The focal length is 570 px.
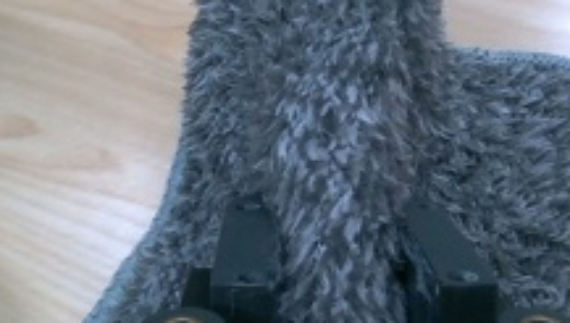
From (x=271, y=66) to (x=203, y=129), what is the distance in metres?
0.02

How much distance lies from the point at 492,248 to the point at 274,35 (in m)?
0.07

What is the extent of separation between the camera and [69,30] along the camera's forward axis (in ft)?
0.76

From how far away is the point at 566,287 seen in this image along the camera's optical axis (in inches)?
4.75

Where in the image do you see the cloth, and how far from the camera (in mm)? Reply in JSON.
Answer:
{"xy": [345, 153], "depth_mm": 93}

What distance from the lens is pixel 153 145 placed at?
0.19 meters

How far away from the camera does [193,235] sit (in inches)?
4.06

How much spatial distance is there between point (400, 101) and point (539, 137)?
5.8 centimetres

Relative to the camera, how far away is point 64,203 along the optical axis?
0.18 metres

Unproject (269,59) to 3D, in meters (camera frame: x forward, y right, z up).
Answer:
(0.115, -0.003, 0.020)

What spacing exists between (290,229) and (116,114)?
129 mm

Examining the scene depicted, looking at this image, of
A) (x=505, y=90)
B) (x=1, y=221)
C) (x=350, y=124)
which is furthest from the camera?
(x=1, y=221)

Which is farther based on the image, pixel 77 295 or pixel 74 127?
pixel 74 127

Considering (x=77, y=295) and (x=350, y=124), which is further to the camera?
(x=77, y=295)

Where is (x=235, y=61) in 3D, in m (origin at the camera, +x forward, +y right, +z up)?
(0.122, -0.010, 0.021)

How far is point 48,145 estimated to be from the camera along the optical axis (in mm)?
196

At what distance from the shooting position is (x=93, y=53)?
22.0cm

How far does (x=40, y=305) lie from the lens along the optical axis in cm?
16.1
